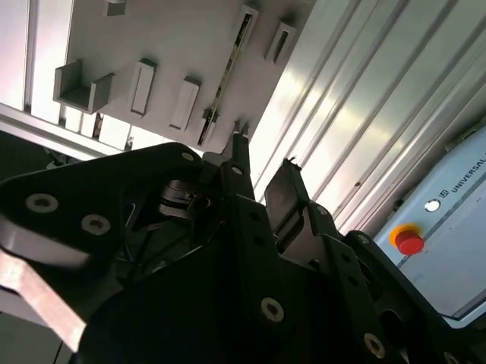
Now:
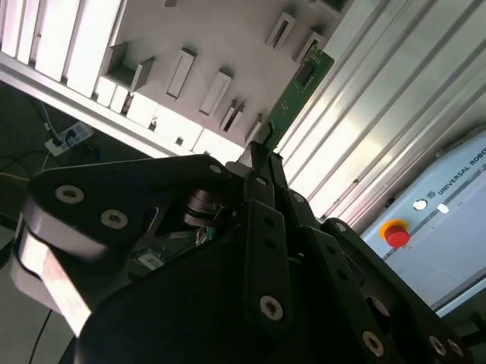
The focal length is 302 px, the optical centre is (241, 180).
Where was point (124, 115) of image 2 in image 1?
[97, 139]
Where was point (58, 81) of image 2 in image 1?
[21, 110]
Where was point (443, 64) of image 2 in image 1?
[442, 42]
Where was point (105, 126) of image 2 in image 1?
[78, 152]
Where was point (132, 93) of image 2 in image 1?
[101, 115]
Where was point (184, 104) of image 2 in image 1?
[153, 120]
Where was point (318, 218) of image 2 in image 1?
hidden
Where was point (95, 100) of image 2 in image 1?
[63, 126]
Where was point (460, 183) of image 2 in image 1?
[476, 178]
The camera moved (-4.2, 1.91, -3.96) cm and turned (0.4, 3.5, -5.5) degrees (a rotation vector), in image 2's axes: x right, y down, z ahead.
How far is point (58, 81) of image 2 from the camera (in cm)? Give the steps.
Match in image 1: (21, 110)
Lens distortion: small
Without the rotation = (21, 110) rotated by (-0.4, -3.5, 5.5) degrees = (0, 86)
Disparity in x = 0 - 58 = -58 px
Pixels from centre = 0 - 241 = -241 px
Depth = (focal length * move right - pixels from centre * move ahead) / disparity = (302 * (-4.2) - (-241) * (-3.96)) / (-58) = (-1268.4 - 954.36) / (-58) = -2222.76 / (-58) = 38.3 cm
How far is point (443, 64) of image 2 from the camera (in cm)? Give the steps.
Match in image 1: (442, 42)
Lens distortion: small
Without the rotation = (442, 42) rotated by (-0.4, -3.5, 5.5) degrees = (427, 68)
Disparity in x = 427 - 443 = -16 px
Pixels from centre = 427 - 241 = 186 px
Depth = (focal length * move right - pixels from centre * move ahead) / disparity = (302 * (-4.2) - 186 * (-3.96)) / (-16) = (-1268.4 - (-736.56)) / (-16) = -531.84 / (-16) = 33.2 cm
